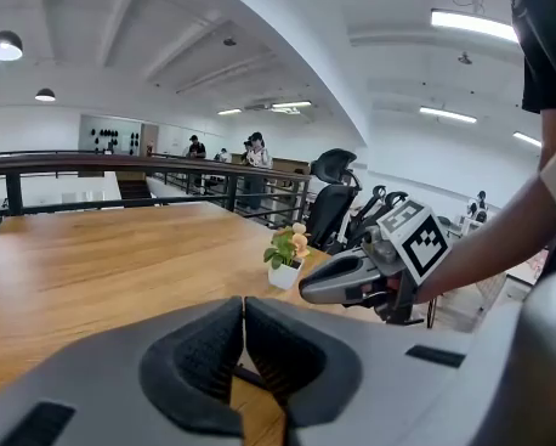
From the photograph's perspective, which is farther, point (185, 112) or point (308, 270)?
point (185, 112)

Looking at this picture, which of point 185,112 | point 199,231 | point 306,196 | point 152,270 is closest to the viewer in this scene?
point 152,270

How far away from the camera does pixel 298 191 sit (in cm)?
241.8

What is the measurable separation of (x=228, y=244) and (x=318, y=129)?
5406mm

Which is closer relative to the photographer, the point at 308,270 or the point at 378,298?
the point at 378,298

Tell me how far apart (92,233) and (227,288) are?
0.453m

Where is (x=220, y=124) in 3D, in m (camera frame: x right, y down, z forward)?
(-1.674, -3.015, 4.915)

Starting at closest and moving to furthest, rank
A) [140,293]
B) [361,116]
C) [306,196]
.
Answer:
[140,293] < [306,196] < [361,116]

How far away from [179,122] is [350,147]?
5.058 metres

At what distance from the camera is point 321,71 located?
1761 millimetres

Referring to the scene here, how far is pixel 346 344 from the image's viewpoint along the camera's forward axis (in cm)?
6.0

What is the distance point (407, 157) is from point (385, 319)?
5.474 meters

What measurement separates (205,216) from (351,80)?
11.637ft

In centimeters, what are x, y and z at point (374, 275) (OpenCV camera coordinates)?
(11.8, 6.3, 21.5)

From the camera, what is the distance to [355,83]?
112.86 inches

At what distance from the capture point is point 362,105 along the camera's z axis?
3.470 metres

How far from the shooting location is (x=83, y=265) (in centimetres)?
26.6

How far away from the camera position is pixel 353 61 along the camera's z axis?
2.618 metres

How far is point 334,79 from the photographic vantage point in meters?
2.106

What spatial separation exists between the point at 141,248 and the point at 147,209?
0.372 meters

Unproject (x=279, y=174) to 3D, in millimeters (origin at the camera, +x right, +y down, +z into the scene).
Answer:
(25, -463, 1725)

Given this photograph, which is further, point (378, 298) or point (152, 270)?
point (152, 270)

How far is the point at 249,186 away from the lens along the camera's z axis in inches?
117.86
